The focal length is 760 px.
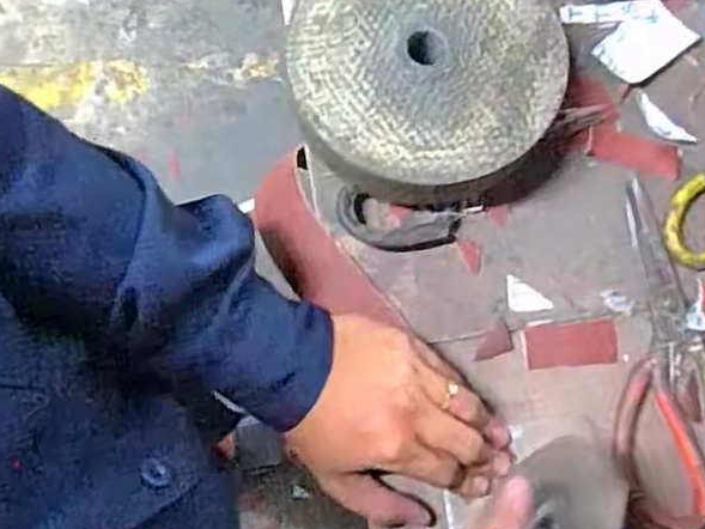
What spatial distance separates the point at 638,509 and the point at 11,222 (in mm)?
383

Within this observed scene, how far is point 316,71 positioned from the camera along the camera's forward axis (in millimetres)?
443

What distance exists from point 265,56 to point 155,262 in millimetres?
1156

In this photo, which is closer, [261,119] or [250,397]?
[250,397]

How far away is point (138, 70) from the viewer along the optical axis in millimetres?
1457

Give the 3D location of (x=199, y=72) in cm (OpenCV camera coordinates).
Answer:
(-30.0, -37.7, 146.3)

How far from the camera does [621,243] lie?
0.486 metres

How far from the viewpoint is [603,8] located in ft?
1.671

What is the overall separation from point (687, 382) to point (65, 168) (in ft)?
1.250

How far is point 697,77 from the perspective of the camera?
0.506 m

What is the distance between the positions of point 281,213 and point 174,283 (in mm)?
142

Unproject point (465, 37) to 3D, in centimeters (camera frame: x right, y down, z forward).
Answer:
(6.8, -13.7, 45.2)

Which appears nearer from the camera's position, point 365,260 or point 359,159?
point 359,159

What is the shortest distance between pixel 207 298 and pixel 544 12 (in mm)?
267

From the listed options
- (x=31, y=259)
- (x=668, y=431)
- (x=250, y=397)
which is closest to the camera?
(x=31, y=259)

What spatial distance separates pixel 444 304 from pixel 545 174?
0.352ft

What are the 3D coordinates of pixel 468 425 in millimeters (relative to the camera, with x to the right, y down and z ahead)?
(64, 89, 431)

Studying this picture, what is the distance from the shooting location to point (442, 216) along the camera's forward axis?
472 mm

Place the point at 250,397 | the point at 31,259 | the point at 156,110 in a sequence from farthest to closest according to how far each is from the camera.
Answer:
1. the point at 156,110
2. the point at 250,397
3. the point at 31,259

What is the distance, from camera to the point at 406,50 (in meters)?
0.448

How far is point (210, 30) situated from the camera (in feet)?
4.812

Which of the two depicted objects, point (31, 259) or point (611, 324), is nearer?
point (31, 259)

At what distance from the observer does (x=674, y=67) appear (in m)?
0.504
